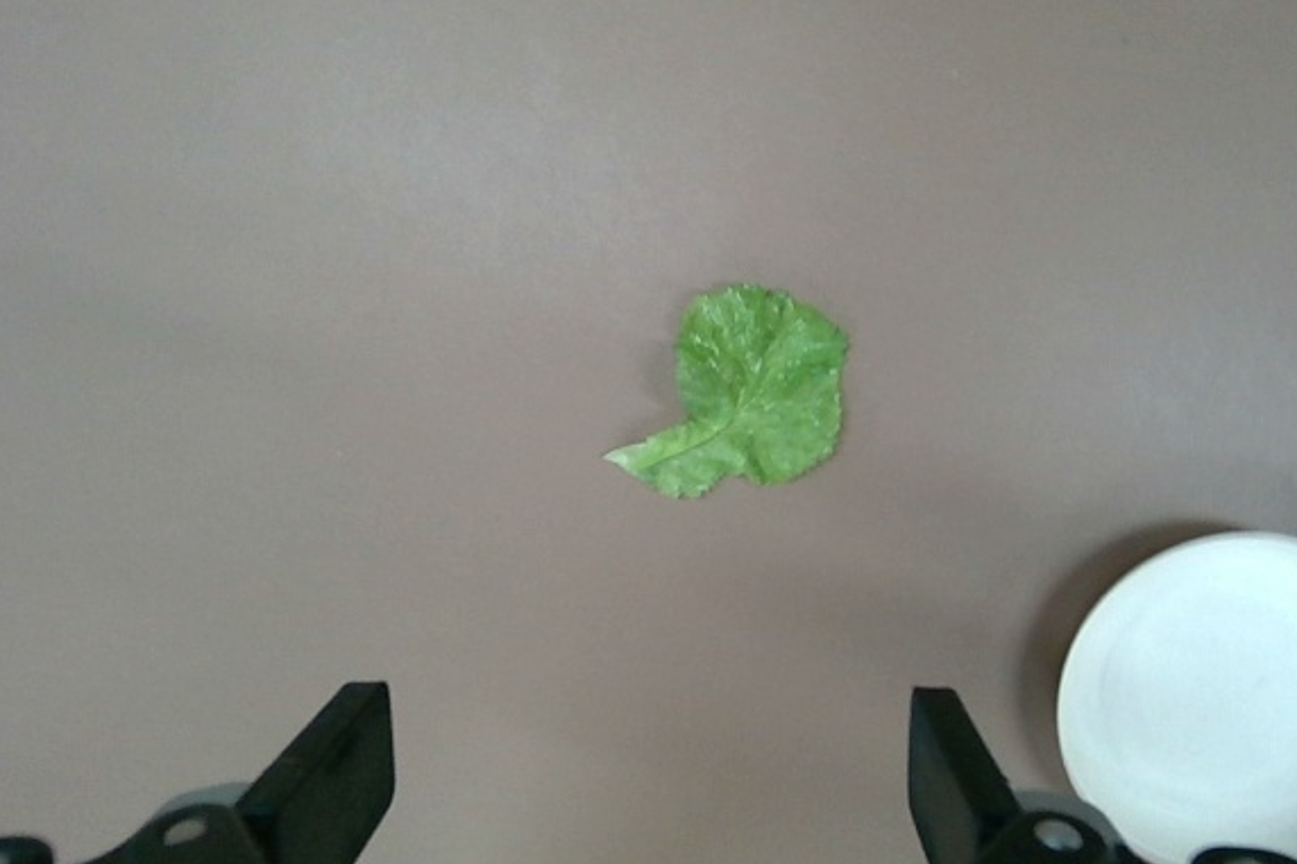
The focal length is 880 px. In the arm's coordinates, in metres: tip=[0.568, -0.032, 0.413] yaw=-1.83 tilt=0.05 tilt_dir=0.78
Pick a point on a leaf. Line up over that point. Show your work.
Leaf: at (760, 359)
Spot straight below the gripper: (718, 460)
Offset right in the picture ≈ 0.028 m
Offset up in the picture ≈ 0.064 m
Picture right, in the arm's axes = (cos(yaw), sin(yaw)) = (cos(-1.83), sin(-1.83)) = (-0.256, -0.967)
Picture up, in the arm's axes = (-sin(yaw), cos(yaw)) = (0.967, -0.256)
Move = offset right × picture right + offset up × picture up = 0.028 × (-0.256, -0.967) + 0.064 × (0.967, -0.256) = (0.055, -0.043) m
Target = tip + move = (0.568, -0.032) + (0.055, -0.043) = (0.623, -0.075) m
Length of the move = √(0.055² + (-0.043)²) = 0.070 m
Already lined up (within 0.02 m)? 0.070 ≥ 0.02, so no
